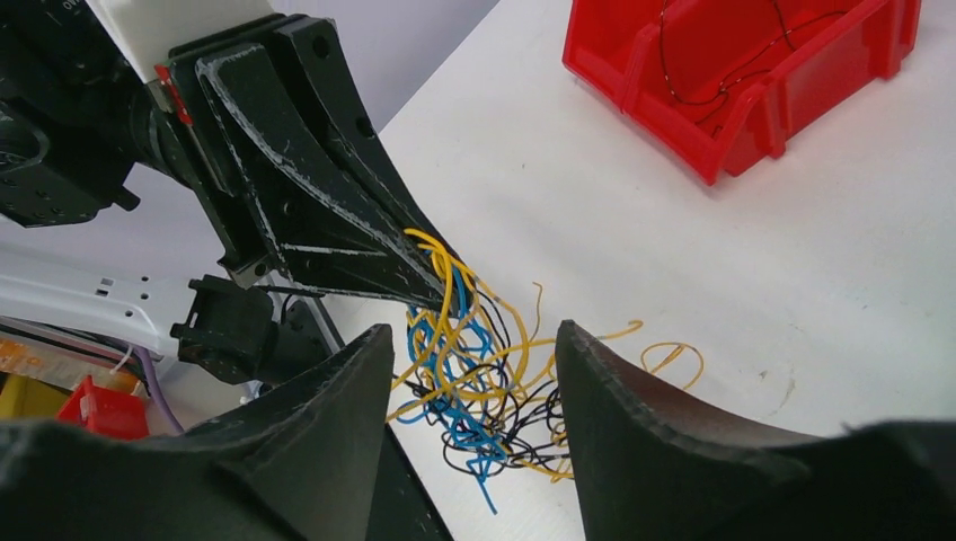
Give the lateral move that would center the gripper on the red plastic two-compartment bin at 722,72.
Right 21.2 cm
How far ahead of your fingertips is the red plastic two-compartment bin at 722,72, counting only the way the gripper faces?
32.0 cm
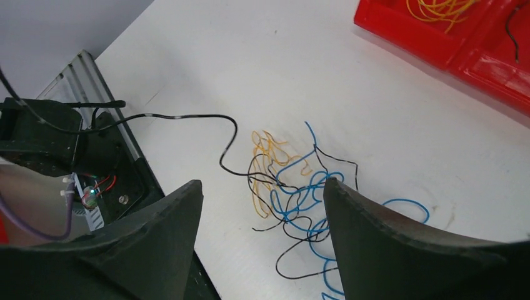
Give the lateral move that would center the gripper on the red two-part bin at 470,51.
Right 18.6 cm
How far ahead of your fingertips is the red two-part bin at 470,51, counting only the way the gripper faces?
14.3 cm
